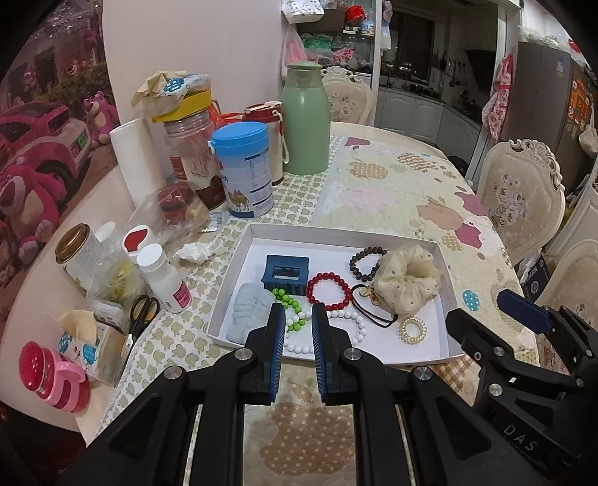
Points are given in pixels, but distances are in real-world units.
Query: Based on this photo, what's the distance between the point at (444,91) and the point at (417,344)? A rough figure will do.
Result: 151in
Query: Is the point at (136,292) nearer the camera than the point at (323,110), or is it the reverse?
Result: the point at (136,292)
Query: Tell me the distance from the viewpoint to the point at (255,343). A rough figure will do.
Result: 4in
Query: Range to the point at (417,344)? A rough figure will do.
Result: 11in
